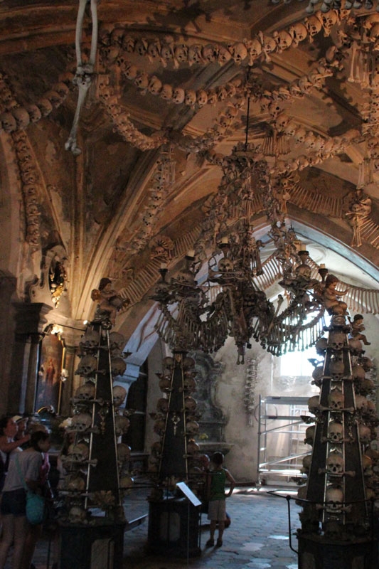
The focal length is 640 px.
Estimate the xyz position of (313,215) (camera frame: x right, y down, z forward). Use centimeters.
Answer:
(185, -102, 948)

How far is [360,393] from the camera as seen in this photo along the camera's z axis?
559 cm

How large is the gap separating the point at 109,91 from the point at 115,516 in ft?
10.6

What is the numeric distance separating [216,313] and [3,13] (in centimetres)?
306

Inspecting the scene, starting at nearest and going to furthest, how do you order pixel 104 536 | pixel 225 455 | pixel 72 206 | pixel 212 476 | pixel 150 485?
1. pixel 104 536
2. pixel 150 485
3. pixel 212 476
4. pixel 72 206
5. pixel 225 455

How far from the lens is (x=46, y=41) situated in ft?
17.6

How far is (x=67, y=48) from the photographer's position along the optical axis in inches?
244

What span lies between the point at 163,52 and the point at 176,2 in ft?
4.39

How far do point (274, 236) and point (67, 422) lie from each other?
140 inches

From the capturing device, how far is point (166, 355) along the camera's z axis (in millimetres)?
12625

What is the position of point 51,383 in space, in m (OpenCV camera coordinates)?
(-1.79, 1.29, 8.26)

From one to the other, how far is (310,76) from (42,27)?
2.25m

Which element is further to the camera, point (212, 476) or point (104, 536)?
point (212, 476)

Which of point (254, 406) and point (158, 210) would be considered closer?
point (158, 210)

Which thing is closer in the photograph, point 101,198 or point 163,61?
point 163,61

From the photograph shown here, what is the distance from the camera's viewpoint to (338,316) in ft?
17.0

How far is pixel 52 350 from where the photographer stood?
8.41 meters

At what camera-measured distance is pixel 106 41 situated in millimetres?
4875

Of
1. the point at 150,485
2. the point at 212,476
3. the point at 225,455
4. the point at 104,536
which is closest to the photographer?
the point at 104,536

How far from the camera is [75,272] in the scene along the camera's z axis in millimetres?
8938

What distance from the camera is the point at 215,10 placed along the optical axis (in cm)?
606

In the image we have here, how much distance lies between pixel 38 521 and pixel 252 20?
16.2ft

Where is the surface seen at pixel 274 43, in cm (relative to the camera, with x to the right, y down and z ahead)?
(63, -179, 473)
